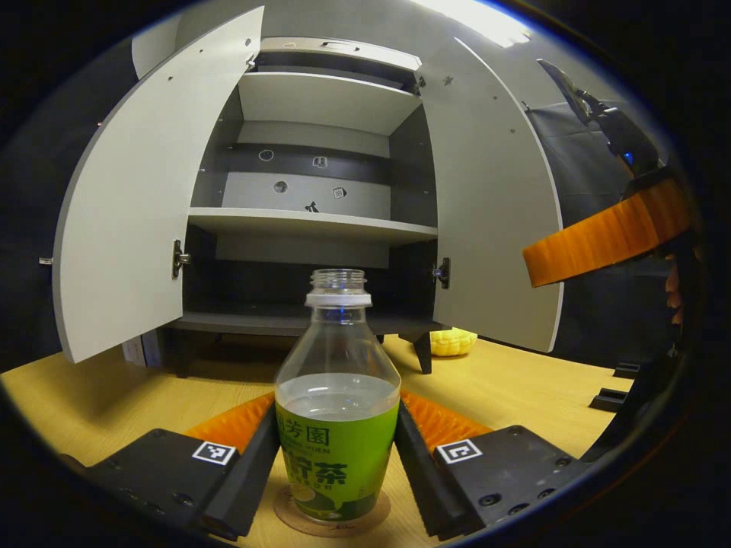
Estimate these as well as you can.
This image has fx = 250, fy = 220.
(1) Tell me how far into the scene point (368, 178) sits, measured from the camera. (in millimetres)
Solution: 705 mm, roughly.
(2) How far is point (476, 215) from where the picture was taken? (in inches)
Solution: 14.3 in or so.
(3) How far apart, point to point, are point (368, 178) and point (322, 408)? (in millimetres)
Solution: ~738 mm
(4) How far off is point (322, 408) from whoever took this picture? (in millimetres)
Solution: Its depth is about 85 mm.
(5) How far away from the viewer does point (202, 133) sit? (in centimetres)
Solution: Around 27.9 cm.
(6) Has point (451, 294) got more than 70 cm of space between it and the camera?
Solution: No.
